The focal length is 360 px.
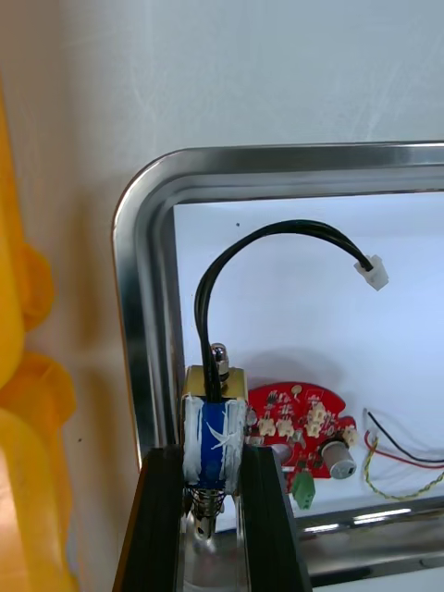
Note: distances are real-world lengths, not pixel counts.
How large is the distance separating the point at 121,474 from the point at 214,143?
200mm

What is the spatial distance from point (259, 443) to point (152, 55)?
8.43 inches

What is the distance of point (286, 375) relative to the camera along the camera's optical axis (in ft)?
0.707

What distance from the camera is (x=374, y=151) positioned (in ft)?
0.539

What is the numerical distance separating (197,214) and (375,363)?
14.0 centimetres

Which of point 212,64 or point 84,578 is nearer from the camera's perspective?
point 212,64

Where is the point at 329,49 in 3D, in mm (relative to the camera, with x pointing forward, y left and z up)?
(180, -59, 119)

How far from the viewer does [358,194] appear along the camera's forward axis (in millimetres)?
196

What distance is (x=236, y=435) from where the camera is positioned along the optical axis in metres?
0.090

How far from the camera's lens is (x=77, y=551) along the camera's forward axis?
23.1 centimetres

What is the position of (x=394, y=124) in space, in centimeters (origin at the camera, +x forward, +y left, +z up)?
(19.3, -9.7, 8.7)

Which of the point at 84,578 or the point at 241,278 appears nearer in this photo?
the point at 241,278

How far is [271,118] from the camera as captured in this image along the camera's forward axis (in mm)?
184

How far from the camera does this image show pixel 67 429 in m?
0.210

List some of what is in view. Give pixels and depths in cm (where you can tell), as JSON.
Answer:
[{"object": "metal tray", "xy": [146, 278], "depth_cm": 17.2}, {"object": "black cable", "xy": [277, 232]}]

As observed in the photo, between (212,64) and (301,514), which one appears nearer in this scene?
(212,64)

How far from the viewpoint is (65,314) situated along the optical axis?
7.67 inches
